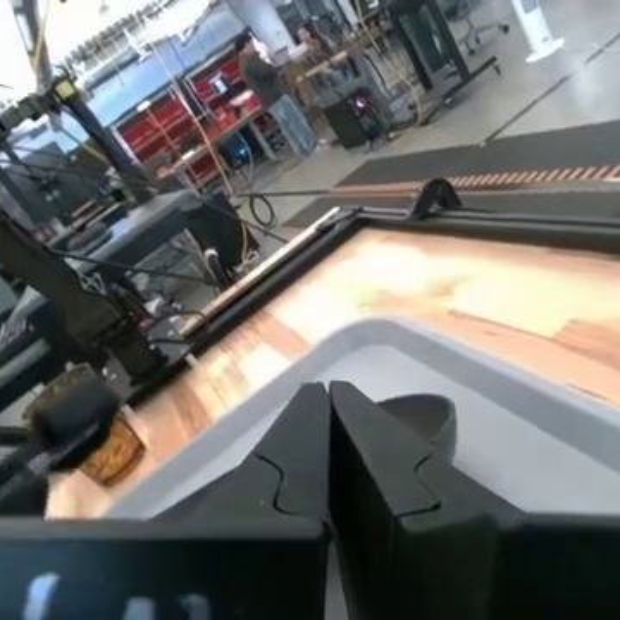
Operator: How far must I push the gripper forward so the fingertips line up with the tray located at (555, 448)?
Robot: Around 16.9 centimetres.
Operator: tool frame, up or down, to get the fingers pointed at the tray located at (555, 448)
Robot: Down.
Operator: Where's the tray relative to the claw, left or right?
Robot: Right.
